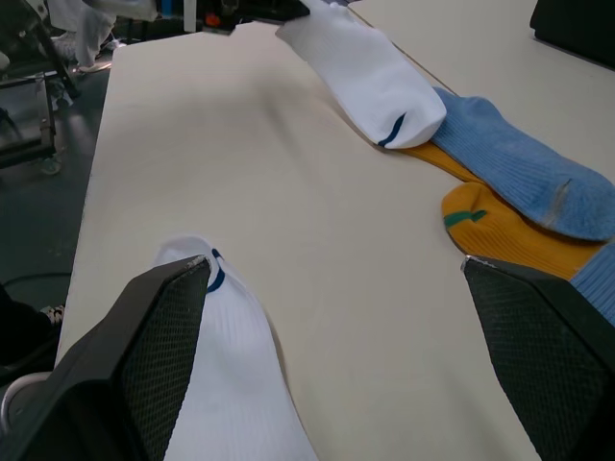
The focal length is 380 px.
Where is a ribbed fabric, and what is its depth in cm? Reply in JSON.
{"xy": [385, 96], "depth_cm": 36.6}
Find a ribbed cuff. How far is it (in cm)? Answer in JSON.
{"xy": [594, 280], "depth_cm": 21.0}
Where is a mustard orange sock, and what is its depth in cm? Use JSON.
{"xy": [483, 225], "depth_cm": 26.0}
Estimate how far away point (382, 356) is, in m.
0.211
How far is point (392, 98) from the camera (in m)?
0.361
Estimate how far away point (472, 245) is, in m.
0.257
